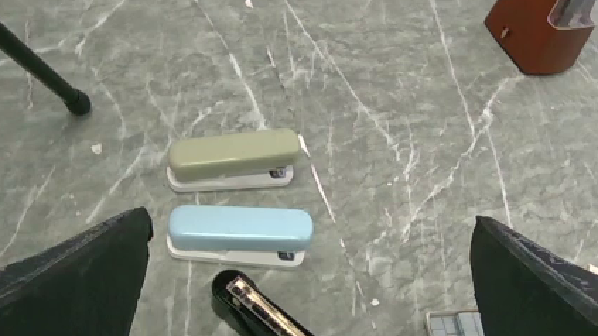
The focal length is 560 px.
<question>Measured only along the gripper's pointing direction, how far away from the fingertips is the stapler at pixel column 236, row 235?</question>
<answer>approximately 5.1 inches</answer>
<question>In the left-right direction, how far is the stapler at pixel column 236, row 235 from the fingers?</question>
<answer>left 2.5 inches</answer>
